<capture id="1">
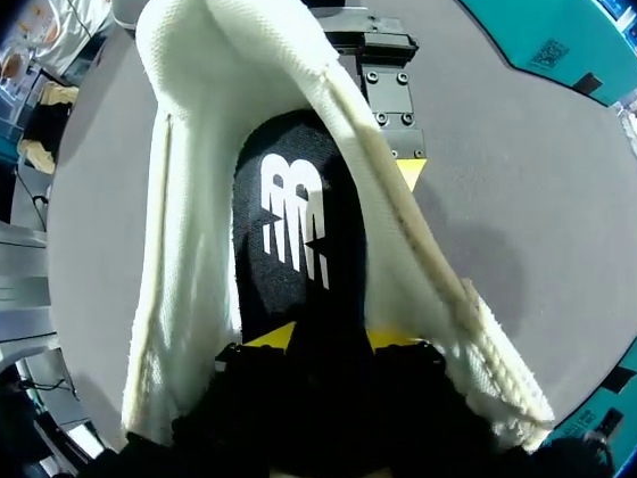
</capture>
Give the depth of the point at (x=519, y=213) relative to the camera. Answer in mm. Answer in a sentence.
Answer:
Along the camera's viewing axis, the point at (x=519, y=213) is 127 mm out.
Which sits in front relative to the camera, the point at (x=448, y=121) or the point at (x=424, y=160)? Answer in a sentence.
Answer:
In this photo, of the point at (x=448, y=121) and the point at (x=424, y=160), the one closer to the camera is the point at (x=424, y=160).
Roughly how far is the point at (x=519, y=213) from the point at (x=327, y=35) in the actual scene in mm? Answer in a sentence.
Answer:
The point at (x=519, y=213) and the point at (x=327, y=35) are 164 mm apart.
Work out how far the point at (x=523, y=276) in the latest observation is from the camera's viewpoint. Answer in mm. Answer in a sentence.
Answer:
The estimated depth of the point at (x=523, y=276) in the latest observation from the camera is 123 mm.
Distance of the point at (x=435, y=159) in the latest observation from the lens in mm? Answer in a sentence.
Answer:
The z-distance from the camera to the point at (x=435, y=159) in the latest observation is 136 mm.
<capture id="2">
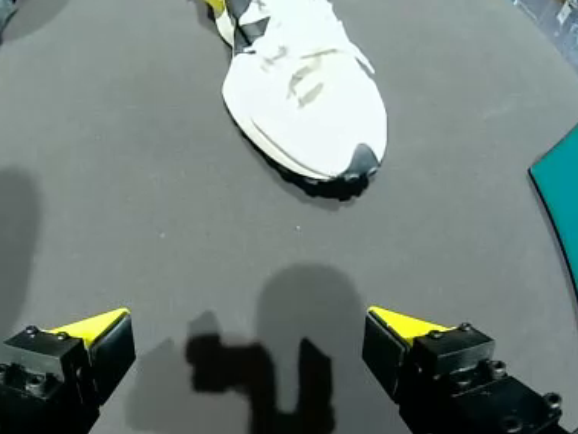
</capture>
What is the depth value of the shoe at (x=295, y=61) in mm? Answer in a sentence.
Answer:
The camera's distance to the shoe at (x=295, y=61) comes out to 201 mm.
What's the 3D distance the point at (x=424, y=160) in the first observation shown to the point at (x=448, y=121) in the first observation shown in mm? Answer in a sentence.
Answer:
A straight line from the point at (x=424, y=160) in the first observation shown to the point at (x=448, y=121) in the first observation shown would be 89 mm long.
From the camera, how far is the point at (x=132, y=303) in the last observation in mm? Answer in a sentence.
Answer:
The point at (x=132, y=303) in the last observation is at a depth of 202 mm.
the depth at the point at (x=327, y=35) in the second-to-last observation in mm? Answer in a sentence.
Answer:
The range from the camera to the point at (x=327, y=35) in the second-to-last observation is 75 mm.
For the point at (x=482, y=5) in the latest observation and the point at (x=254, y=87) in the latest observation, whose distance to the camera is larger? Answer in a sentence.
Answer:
Comparing the point at (x=482, y=5) in the latest observation with the point at (x=254, y=87) in the latest observation, the object at greater depth is the point at (x=482, y=5) in the latest observation.
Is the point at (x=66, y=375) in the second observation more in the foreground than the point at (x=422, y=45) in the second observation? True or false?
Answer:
true
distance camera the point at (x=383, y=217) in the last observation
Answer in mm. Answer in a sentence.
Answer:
From the lens, the point at (x=383, y=217) in the last observation is about 244 mm away.
